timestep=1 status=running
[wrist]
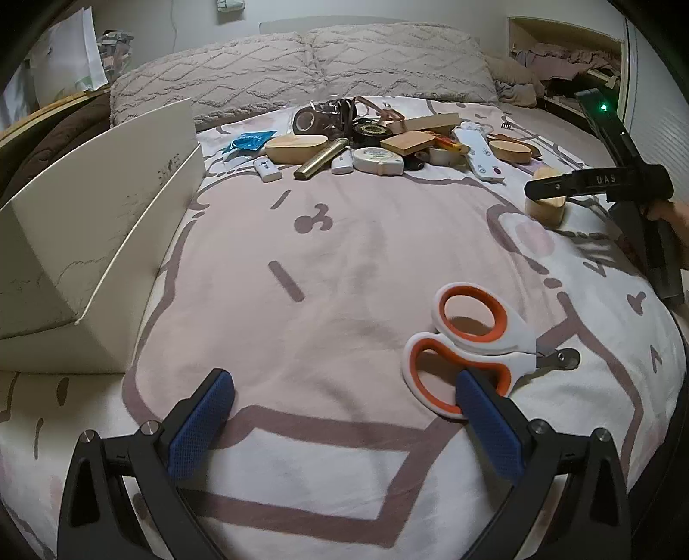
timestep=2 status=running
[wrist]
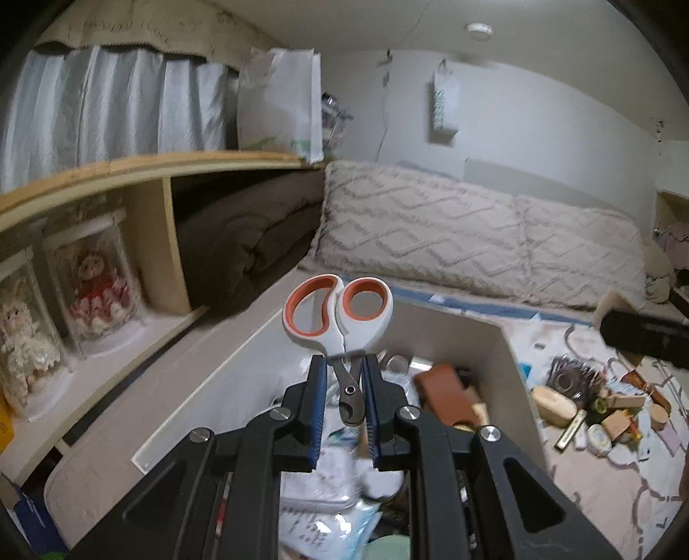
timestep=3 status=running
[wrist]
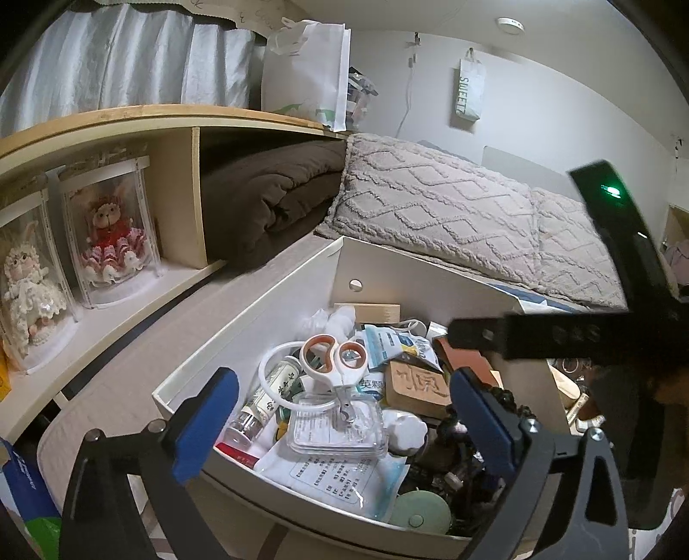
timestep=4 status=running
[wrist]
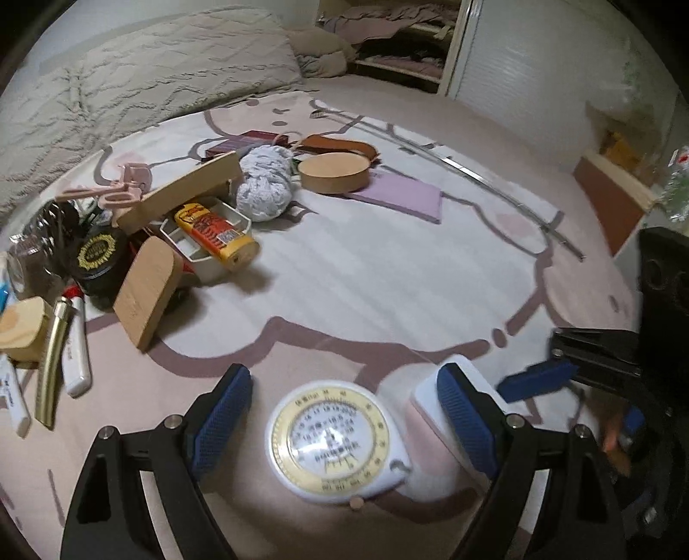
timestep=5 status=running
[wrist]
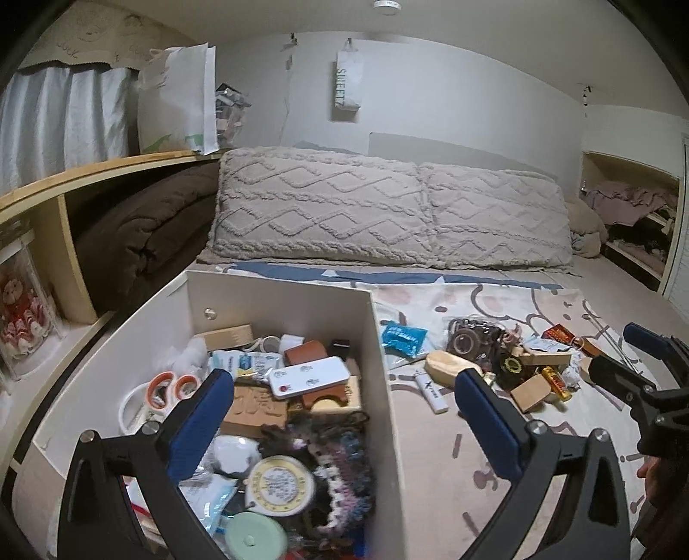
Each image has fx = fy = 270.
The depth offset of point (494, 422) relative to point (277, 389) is -179 millimeters.
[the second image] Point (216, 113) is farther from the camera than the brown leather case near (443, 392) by 378 millimeters.
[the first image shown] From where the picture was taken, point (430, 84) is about 605 millimeters away.
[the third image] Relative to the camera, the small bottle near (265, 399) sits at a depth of 217 millimeters.
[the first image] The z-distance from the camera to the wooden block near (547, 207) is 178 millimeters.
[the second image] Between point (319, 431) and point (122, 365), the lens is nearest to point (319, 431).
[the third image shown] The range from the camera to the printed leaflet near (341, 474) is 150 millimeters.
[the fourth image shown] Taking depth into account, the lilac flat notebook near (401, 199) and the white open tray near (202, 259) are 174 millimeters apart.
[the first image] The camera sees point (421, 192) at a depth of 214 millimeters.
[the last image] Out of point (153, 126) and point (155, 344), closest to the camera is point (155, 344).
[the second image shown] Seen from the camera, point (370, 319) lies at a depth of 140 millimeters.
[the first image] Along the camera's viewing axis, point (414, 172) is 252 millimeters out.
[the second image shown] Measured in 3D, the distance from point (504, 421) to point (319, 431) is 239 millimeters.
